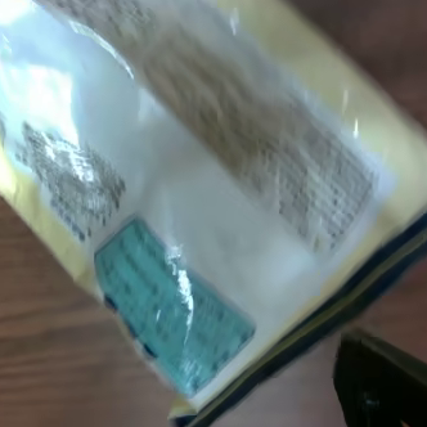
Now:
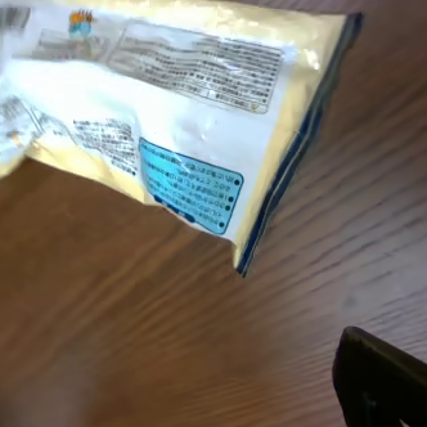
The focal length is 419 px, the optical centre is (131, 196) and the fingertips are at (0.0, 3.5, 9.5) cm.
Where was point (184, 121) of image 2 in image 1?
[220, 226]
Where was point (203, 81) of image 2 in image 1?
[274, 181]
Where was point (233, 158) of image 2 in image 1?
[258, 306]
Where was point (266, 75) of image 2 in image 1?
[349, 209]
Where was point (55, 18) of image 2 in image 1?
out of view
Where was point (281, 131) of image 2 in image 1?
[324, 290]
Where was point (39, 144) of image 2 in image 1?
out of view
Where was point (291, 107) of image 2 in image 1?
[352, 263]
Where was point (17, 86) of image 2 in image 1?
out of view
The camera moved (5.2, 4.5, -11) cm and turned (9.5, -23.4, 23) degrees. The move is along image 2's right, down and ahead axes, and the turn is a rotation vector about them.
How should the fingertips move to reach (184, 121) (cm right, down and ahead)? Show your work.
Same point in image 1: (220, 226)
Lens distortion: small
Without the rotation = (220, 226) rotated by (-9.5, 23.4, -23) degrees = (450, 224)
Disparity in x = 450 - 184 = 266 px
Pixels from centre = 450 - 131 = 319 px
Depth = (focal length × move right - pixels from centre × move ahead) / disparity = (419 × 5.2 - 319 × (-11)) / 266 = (2178.8 - (-3509)) / 266 = 5687.8 / 266 = 21.4 cm
Right of the camera = (x - centre x) × depth / focal length = (184 - 131) × 21.4 / 419 = 2.7 cm
Down from the camera = (y - centre y) × depth / focal length = (121 - 196) × 21.4 / 419 = -3.8 cm
From the fingertips = (right, down, depth) - fingertips = (2.7, -3.8, 21.4) - (0.0, 3.5, 9.5) = (2.7, -7.3, 11.9) cm
Between the fingers? no
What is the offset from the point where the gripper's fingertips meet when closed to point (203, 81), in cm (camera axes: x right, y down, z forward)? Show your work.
Same point in image 1: (274, 181)
Lens distortion: small
Without the rotation = (274, 181) rotated by (-9.5, 23.4, -23) degrees = (496, 145)
Disparity in x = 496 - 203 = 293 px
Pixels from centre = 496 - 131 = 365 px
Depth = (focal length × move right - pixels from centre × move ahead) / disparity = (419 × 5.2 - 365 × (-11)) / 293 = (2178.8 - (-4015)) / 293 = 6193.8 / 293 = 21.1 cm
Right of the camera = (x - centre x) × depth / focal length = (203 - 131) × 21.1 / 419 = 3.6 cm
Down from the camera = (y - centre y) × depth / focal length = (81 - 196) × 21.1 / 419 = -5.8 cm
From the fingertips = (right, down, depth) - fingertips = (3.6, -5.8, 21.1) - (0.0, 3.5, 9.5) = (3.6, -9.3, 11.6) cm
Between the fingers? no
